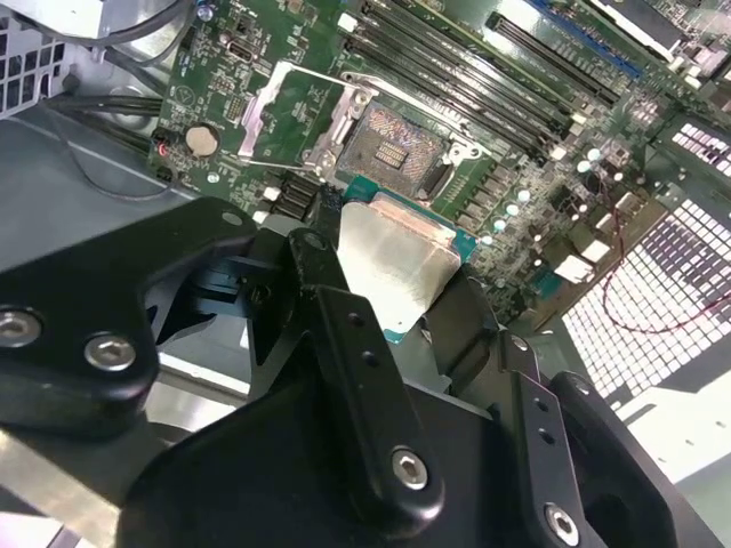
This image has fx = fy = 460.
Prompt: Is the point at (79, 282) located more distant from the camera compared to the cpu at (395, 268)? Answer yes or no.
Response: no

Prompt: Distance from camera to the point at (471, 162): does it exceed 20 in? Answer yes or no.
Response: no

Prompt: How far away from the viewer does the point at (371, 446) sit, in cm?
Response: 6.1 cm

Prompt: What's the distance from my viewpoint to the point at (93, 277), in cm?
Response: 6.9 cm

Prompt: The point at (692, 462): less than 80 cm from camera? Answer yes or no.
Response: yes

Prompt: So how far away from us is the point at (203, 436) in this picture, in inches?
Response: 2.4 in

